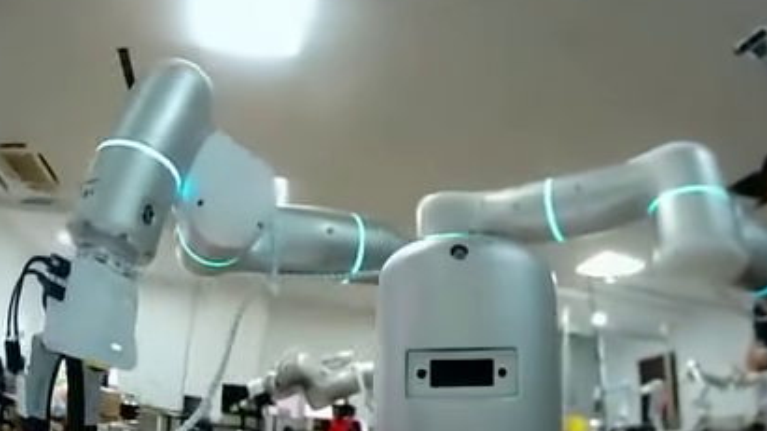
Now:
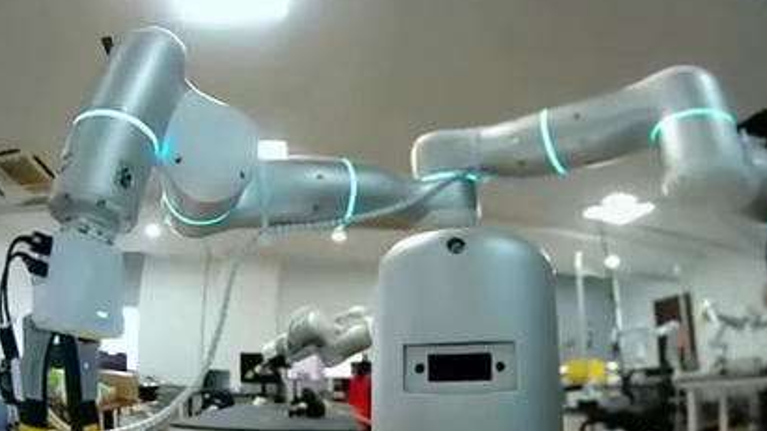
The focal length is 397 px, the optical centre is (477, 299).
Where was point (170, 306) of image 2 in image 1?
[158, 331]
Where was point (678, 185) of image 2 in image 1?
[671, 258]
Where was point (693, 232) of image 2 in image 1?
[680, 292]
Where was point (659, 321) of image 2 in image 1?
[643, 380]
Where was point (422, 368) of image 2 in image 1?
moved
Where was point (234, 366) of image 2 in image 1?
[214, 396]
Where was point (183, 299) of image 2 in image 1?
[171, 325]
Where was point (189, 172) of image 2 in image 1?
[209, 216]
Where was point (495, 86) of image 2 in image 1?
[495, 142]
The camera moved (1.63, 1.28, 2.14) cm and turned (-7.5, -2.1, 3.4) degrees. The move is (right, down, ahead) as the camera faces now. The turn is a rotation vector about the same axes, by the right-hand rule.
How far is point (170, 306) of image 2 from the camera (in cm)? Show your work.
In image 1: (158, 331)
Lens distortion: too large to triangulate
Estimated depth: about 394.6 cm
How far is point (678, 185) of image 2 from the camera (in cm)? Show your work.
In image 1: (671, 258)
Lens distortion: too large to triangulate
Estimated depth: about 42.7 cm
